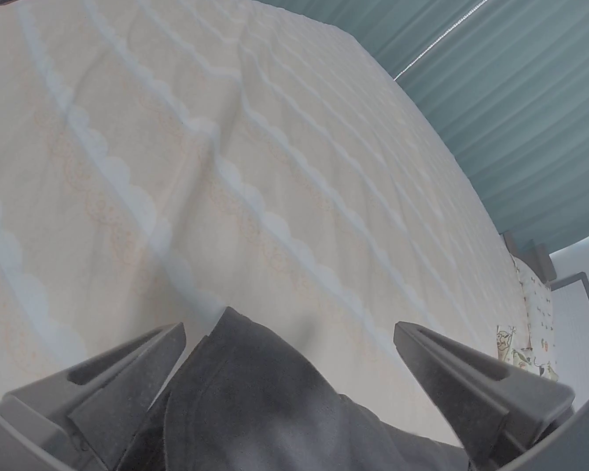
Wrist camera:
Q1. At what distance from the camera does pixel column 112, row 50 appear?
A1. About 13.5 cm.

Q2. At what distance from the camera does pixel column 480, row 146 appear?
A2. About 111.1 cm.

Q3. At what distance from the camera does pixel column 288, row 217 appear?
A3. About 18.2 cm.

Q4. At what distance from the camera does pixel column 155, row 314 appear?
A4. About 10.4 cm.

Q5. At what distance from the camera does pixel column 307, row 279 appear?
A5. About 17.1 cm.

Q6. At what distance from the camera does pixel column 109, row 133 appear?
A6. About 11.9 cm.

